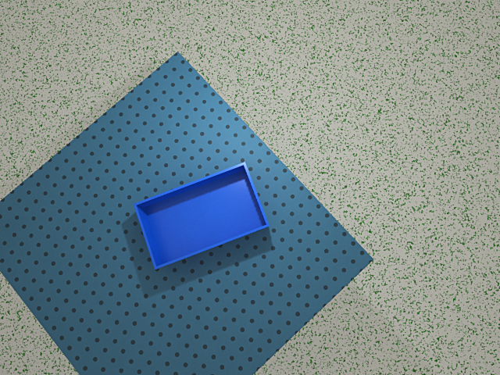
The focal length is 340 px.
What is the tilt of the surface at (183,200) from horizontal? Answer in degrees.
0°
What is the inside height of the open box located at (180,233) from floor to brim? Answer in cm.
7.8cm
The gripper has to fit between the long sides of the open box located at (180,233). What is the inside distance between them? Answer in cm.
20.1cm
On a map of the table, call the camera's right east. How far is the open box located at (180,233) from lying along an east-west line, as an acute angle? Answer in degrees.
21°
